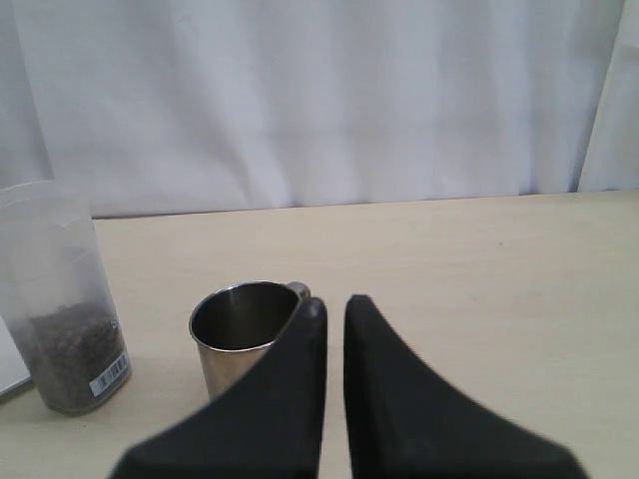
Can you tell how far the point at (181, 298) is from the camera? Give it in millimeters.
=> Approximately 534 millimetres
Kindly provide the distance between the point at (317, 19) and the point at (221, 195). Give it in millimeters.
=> Approximately 281 millimetres
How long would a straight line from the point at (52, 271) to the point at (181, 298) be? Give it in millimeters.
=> Approximately 196 millimetres
